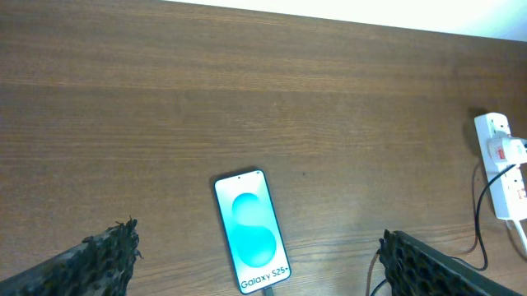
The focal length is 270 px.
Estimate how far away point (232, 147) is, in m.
0.398
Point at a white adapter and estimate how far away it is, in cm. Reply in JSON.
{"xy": [502, 147], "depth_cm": 48.3}
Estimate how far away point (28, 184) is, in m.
0.320
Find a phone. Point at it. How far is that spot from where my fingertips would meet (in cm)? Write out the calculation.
Where the fingertips would meet: at (261, 243), depth: about 9.5 cm
Phone: at (262, 268), depth: about 36.5 cm
Forward = object depth - fingertip depth = 36.5 - 9.5 = 27.0 cm
Right of the fingertips: about -0.1 cm
Down from the fingertips: about 13.1 cm
Total distance = sqrt(forward^2 + right^2 + down^2) = sqrt(27.0^2 + (-0.1)^2 + 13.1^2) = 30.0 cm
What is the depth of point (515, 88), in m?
0.601
